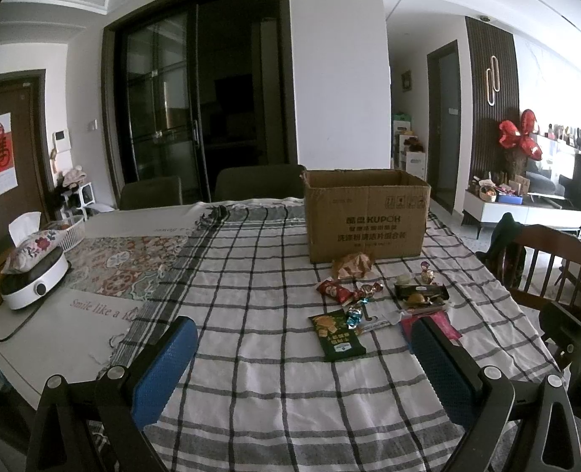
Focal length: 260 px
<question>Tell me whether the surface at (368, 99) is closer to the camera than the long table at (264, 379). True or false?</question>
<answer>False.</answer>
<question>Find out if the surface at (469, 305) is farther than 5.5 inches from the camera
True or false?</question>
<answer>True.</answer>
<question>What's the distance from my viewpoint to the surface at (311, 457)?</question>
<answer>17.0 centimetres.</answer>
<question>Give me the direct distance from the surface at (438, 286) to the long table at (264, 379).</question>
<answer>30.4 centimetres.</answer>
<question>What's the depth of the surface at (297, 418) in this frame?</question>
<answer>21.2 centimetres.</answer>
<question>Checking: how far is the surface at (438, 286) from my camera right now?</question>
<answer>37.0 centimetres.</answer>
